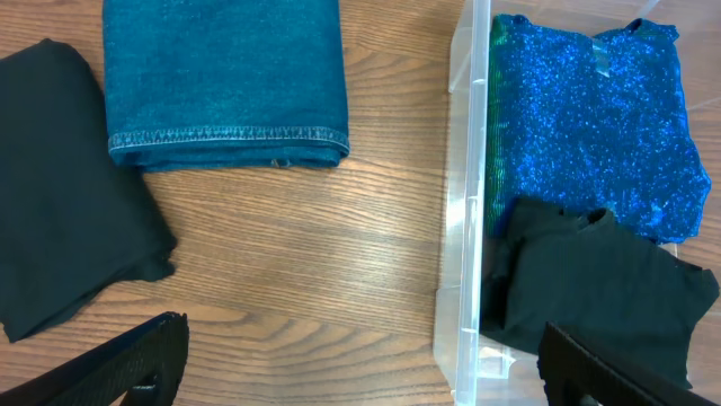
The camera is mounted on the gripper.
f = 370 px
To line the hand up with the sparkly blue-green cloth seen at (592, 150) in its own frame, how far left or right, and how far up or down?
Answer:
Right by 212 millimetres, down by 31 millimetres.
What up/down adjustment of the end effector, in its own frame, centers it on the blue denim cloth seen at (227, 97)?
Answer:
Up by 17 millimetres.
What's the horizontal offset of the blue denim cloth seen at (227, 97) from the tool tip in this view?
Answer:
Left by 115 millimetres.
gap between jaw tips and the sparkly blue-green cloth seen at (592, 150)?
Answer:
331 millimetres.
